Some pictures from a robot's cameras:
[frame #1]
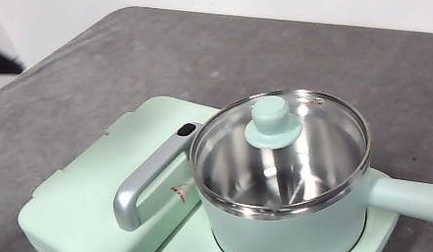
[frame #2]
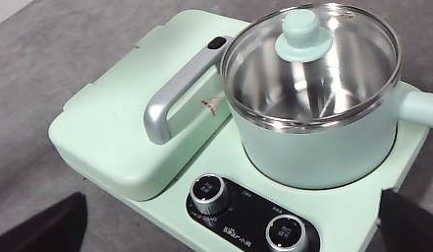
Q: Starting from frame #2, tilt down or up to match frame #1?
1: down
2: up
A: 2: up
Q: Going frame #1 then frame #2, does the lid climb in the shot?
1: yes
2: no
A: 1: yes
